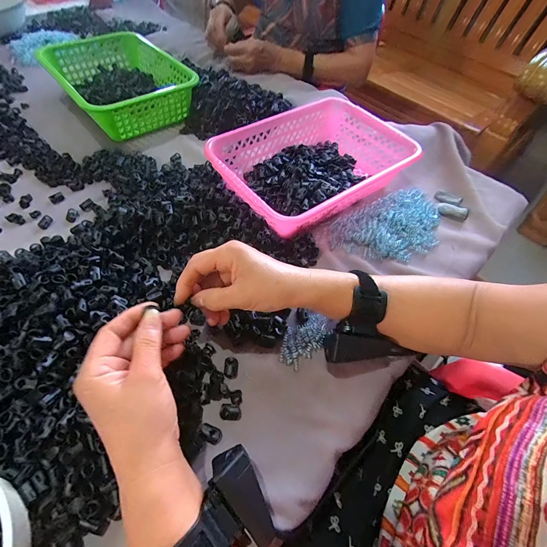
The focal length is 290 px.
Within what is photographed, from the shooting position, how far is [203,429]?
0.288m

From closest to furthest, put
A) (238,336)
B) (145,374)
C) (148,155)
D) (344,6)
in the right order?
(145,374) → (238,336) → (148,155) → (344,6)

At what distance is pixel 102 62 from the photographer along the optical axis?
26.47 inches

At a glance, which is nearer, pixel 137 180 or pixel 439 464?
pixel 439 464

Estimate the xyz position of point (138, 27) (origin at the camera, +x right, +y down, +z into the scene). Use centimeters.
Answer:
(-40.4, -73.6, 87.3)

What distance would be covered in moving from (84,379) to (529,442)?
12.59 inches

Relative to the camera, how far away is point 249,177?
51.2cm

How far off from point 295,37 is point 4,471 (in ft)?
3.567

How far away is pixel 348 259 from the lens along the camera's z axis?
1.430 ft

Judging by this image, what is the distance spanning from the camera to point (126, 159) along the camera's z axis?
1.697 feet

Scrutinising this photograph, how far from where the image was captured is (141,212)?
1.327 feet

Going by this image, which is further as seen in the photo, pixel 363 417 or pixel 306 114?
pixel 306 114

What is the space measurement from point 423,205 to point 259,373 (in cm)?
39.8

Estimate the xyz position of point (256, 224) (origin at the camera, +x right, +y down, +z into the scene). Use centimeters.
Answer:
(-2.5, -7.0, 42.0)

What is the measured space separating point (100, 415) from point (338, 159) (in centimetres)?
52.3

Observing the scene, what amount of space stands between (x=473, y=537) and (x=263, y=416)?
183mm

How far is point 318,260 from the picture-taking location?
1.399ft

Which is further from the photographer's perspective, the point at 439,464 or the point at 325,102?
the point at 325,102

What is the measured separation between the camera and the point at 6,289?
32.2 cm

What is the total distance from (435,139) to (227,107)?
43.4 cm

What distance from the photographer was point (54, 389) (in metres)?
0.286

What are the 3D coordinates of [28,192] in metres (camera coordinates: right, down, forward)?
(-0.392, -0.129, 0.465)

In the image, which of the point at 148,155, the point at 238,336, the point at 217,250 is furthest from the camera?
the point at 148,155
